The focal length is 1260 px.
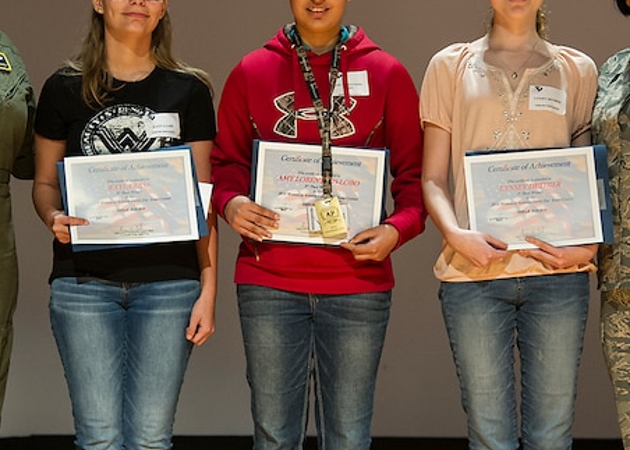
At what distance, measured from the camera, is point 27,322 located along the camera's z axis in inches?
220

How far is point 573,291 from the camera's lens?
3.09 m

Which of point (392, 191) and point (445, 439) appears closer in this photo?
point (392, 191)

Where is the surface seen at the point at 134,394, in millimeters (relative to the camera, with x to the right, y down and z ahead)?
(-452, 426, 3149)

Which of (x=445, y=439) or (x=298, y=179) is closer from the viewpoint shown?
(x=298, y=179)

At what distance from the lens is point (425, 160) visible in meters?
3.22

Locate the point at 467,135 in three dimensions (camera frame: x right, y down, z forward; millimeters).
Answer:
(383, -223, 3174)

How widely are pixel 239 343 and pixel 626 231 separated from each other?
283cm

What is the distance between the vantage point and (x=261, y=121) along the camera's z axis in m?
3.22

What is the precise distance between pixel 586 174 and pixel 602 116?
0.21 metres

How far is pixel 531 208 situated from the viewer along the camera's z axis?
3.08 metres

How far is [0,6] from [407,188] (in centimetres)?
295

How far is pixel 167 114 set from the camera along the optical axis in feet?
10.5

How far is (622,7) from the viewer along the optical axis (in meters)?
3.29

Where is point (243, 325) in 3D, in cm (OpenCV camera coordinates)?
(-18, 26, 320)

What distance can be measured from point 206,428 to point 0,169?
2.59 metres

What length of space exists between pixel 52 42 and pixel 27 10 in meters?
0.18

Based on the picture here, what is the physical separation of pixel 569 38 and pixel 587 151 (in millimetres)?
2637

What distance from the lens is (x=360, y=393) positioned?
315 centimetres

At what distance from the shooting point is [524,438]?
311 cm
